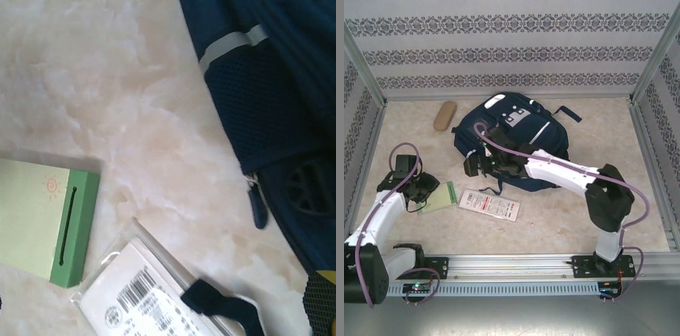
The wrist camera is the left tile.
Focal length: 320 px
In the wrist camera view, aligning the jaws with the navy backpack at pixel <328, 92> takes a move of 8.6 centimeters right and 3.9 centimeters up.
In the wrist camera view, aligning the jaws with the white barcoded packet at pixel <135, 297> takes a move of 1.1 centimeters left and 11.7 centimeters down.
Relative to the camera, the navy backpack at pixel <328, 92> sits at a depth of 15.3 centimeters.
To be level with the white barcoded packet at pixel <135, 297>, the gripper must still advance 10.2 centimeters.
